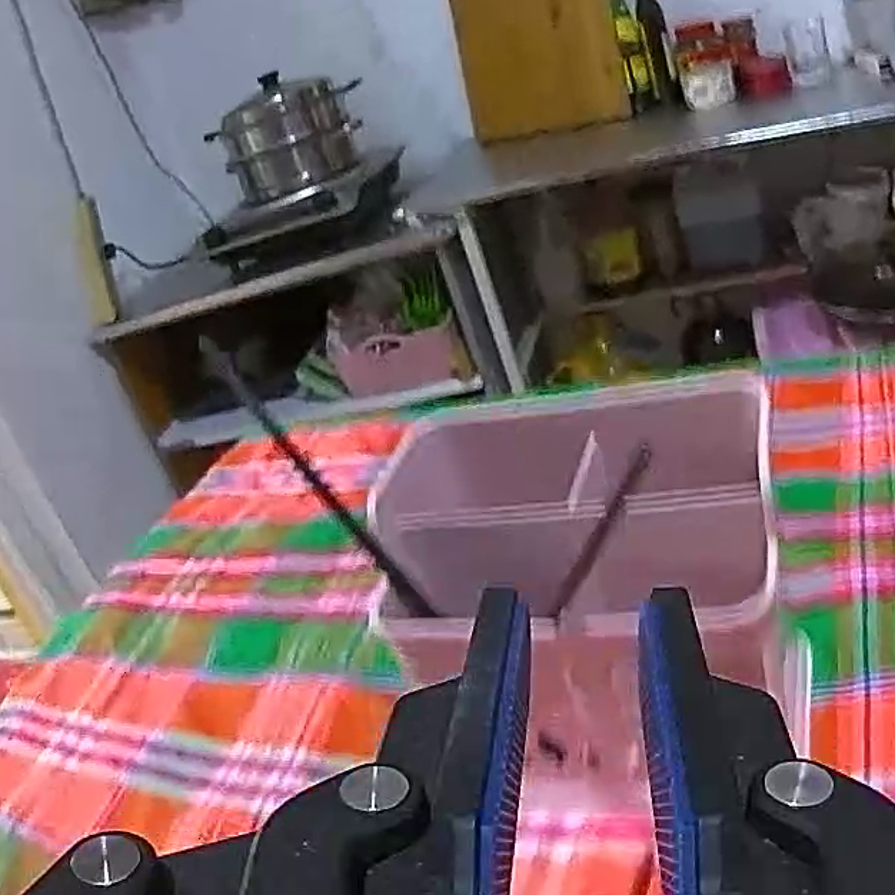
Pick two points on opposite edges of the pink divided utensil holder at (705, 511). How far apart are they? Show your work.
True span ≈ 17.0 cm
Opposite edges: (553, 398), (609, 806)
Span in pixels = √((609 - 553)² + (806 - 398)²) = 412 px
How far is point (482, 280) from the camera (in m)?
1.415
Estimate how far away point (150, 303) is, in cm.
149.2
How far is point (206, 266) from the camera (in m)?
1.569
